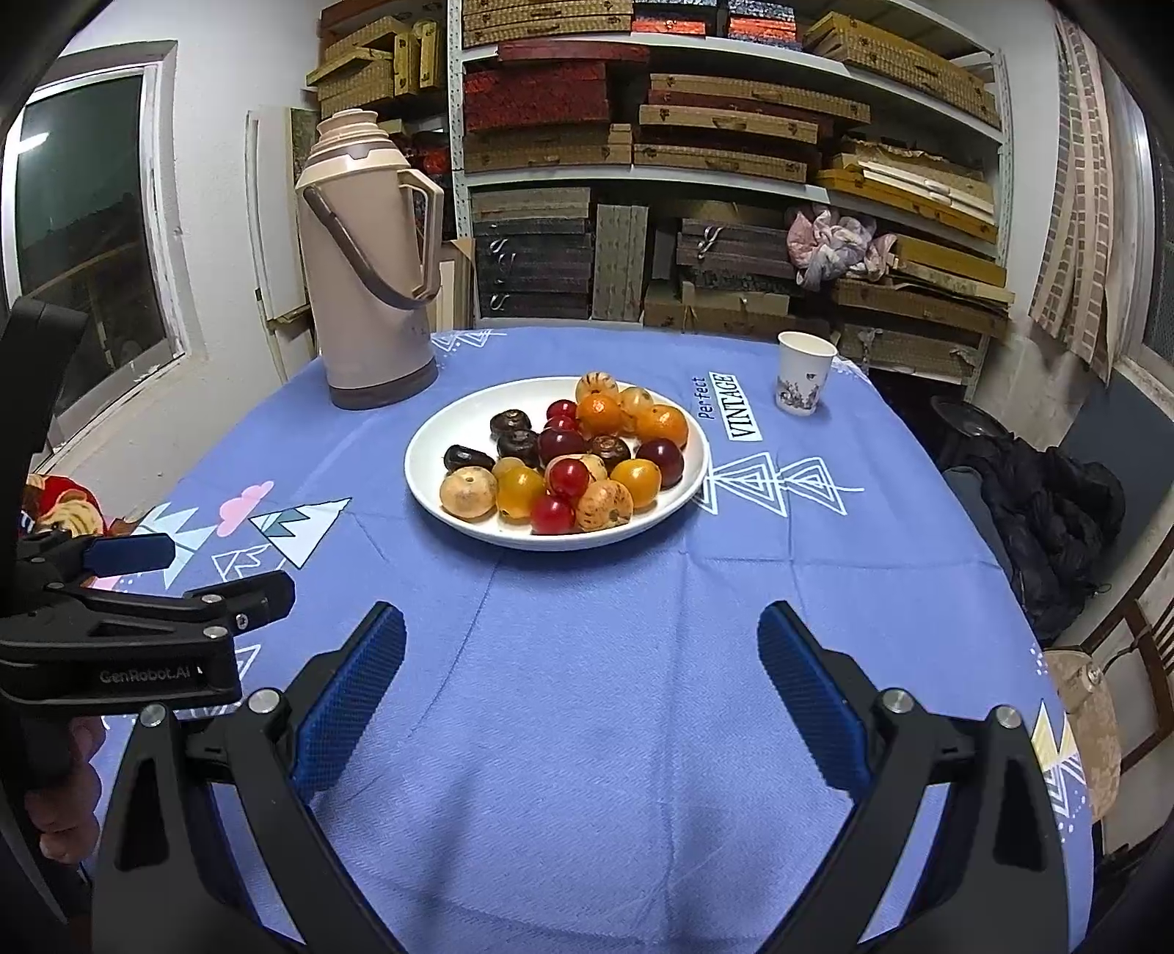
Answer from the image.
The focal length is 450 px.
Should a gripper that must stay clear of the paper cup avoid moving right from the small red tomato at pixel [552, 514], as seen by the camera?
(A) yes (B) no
A
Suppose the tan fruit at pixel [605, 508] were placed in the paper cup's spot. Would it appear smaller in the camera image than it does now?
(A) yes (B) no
A
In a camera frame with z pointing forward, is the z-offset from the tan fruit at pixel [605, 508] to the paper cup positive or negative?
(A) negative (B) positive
B
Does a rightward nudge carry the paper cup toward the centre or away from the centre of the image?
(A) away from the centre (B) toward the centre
A
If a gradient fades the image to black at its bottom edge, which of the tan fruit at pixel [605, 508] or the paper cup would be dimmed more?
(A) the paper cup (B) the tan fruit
B
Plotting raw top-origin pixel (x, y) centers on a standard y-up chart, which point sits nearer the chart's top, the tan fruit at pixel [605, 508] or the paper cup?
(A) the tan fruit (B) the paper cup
A
